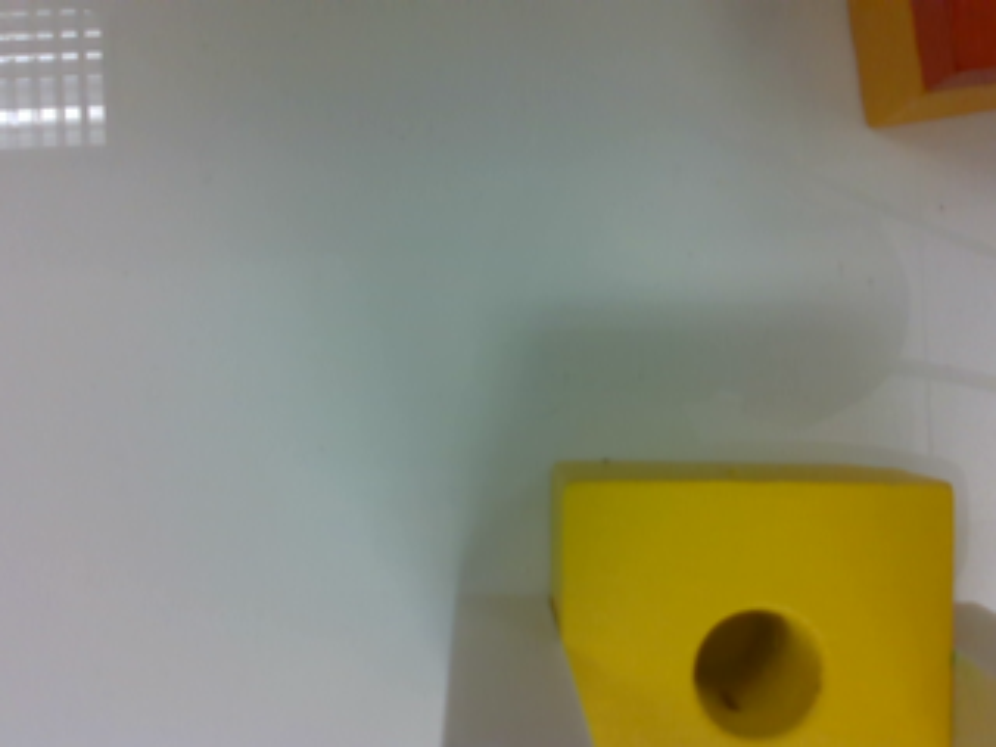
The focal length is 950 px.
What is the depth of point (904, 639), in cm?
12.2
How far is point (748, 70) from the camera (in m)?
0.150
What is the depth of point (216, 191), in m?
0.149
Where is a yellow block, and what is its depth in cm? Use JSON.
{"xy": [742, 605], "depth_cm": 12.2}
